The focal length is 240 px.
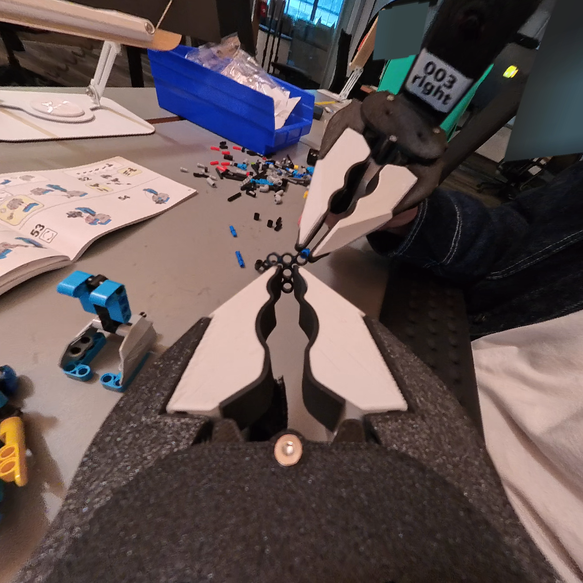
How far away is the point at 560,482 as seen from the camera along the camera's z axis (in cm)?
17.1

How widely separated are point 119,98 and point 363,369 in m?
0.703

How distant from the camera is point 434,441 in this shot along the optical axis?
0.057 meters

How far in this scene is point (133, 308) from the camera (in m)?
0.203

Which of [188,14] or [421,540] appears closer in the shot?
[421,540]

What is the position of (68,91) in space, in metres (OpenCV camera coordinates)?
(-0.409, -0.367, 0.448)

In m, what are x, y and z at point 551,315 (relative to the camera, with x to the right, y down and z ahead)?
(0.242, 0.023, 0.228)

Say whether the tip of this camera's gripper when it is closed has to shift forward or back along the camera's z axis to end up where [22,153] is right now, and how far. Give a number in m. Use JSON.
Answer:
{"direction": "forward", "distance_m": 0.143}

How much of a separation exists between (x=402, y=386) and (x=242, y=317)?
0.059 m

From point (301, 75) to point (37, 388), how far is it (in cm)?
190.1

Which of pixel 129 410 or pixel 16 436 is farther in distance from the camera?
pixel 16 436

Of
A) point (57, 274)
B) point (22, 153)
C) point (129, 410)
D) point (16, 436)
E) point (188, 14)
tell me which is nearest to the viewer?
point (129, 410)

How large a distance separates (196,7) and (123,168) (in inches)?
11.53

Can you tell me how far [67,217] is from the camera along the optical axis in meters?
0.230

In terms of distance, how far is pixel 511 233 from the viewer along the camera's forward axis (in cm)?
28.9

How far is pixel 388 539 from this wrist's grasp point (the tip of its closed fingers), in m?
0.126

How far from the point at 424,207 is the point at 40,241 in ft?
1.239

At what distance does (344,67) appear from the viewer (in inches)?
106.03

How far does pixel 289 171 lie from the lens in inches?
18.71

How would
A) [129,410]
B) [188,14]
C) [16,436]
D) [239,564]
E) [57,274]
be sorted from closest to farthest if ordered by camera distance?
1. [239,564]
2. [129,410]
3. [16,436]
4. [57,274]
5. [188,14]

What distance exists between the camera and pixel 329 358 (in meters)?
0.077

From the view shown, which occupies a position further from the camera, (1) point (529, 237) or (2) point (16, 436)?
(1) point (529, 237)

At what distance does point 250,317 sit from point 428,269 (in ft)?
1.022

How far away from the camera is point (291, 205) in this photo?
396mm

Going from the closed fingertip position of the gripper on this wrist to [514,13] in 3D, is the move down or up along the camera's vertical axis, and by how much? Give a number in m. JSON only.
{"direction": "up", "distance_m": 0.126}

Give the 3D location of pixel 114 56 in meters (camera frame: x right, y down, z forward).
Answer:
(-0.259, -0.343, 0.358)

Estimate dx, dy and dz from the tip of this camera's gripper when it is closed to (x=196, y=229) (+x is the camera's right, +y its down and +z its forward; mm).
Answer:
(-114, -60, 139)
